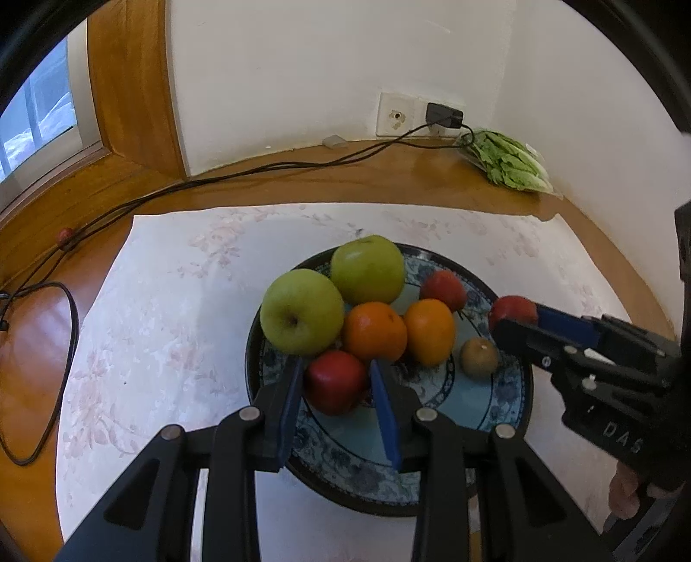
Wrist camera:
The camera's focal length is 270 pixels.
Operator: At what distance from the camera does the red apple at [335, 381] appear?
Robot: approx. 11 cm
Operator: Which lies at a shorter distance from the camera: pixel [307, 438] or pixel [228, 370]?
Robot: pixel [307, 438]
Operator: ok so pixel [293, 262] and pixel [369, 315], which one is further away from the camera in this shot
Robot: pixel [293, 262]
Operator: Out of pixel [372, 346] and pixel [442, 375], which one is the farther away?
Robot: pixel [442, 375]
Operator: Nearer to camera: the patterned plate at [510, 402], or pixel [419, 245]?
Robot: the patterned plate at [510, 402]
Operator: Report the depth value at the small brown fruit at [480, 357].
Robot: approx. 13 cm
Operator: Measure pixel [307, 438] to the small brown fruit at [480, 357], straight line.
Robot: approx. 10 cm
